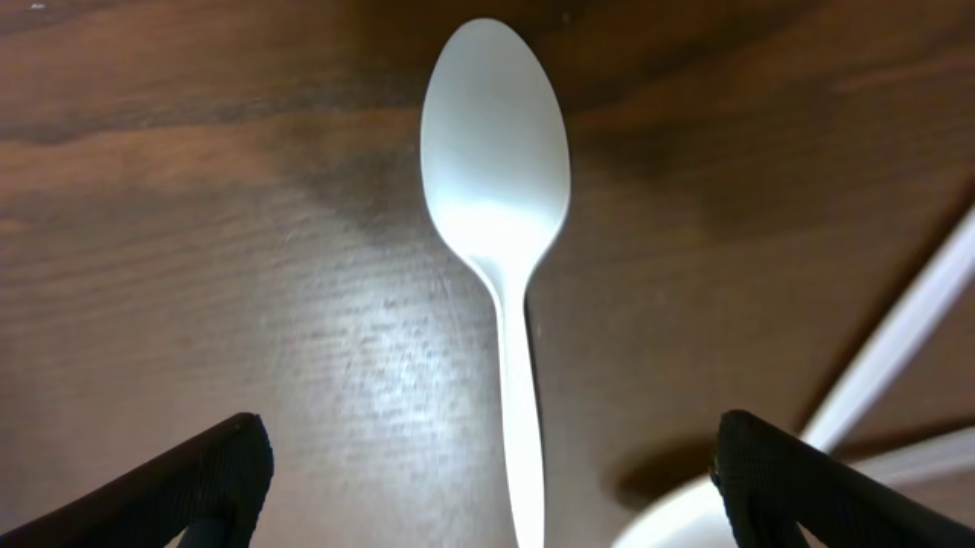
How much reach is still needed along the approach axis to get level with the white spoon seen at x=492, y=130?
Options: 18 mm | 10 mm | 55 mm | 31 mm
=> 55 mm
Based on this wrist cam shot, is the pale utensil seen at x=686, y=522 left of where the TCP is now?
Options: No | Yes
=> No
The pale utensil seen at x=686, y=522 — how far ahead of the fingertips along the approach axis?
Options: 21 mm | 45 mm | 95 mm | 202 mm
=> 45 mm
how much do we shift the wrist sideways to center the fingers on the white spoon seen at x=492, y=130
[millimetres] A rough figure will do.
=> 2 mm right
In the gripper's camera frame: up or down to point at the pale utensil seen at x=686, y=522?
Options: down | up
=> down
In the tool frame, what's the up-or-down component of the offset to the white spoon seen at x=492, y=130 from the tool axis?
Options: 52 mm down | 52 mm up
=> 52 mm up
